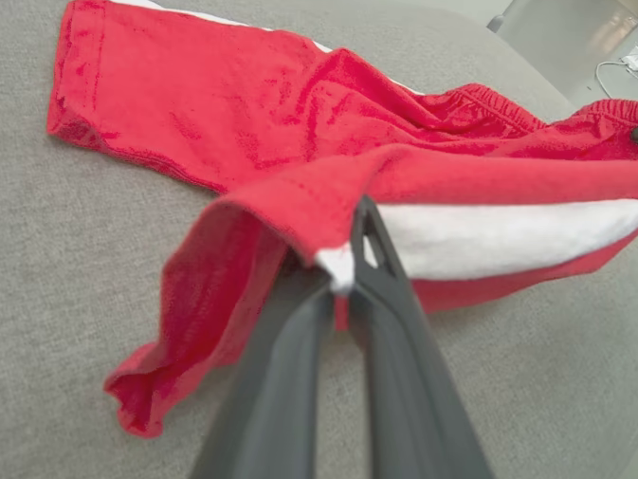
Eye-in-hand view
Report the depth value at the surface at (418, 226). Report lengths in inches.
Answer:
4.6 in
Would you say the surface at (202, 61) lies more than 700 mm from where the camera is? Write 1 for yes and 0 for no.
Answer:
0
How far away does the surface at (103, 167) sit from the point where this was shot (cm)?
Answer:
22.6 cm
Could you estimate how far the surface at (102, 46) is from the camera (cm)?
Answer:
26.8 cm
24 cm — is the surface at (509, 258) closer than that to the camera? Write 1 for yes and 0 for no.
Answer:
1
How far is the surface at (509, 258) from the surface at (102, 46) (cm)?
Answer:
25.8 cm
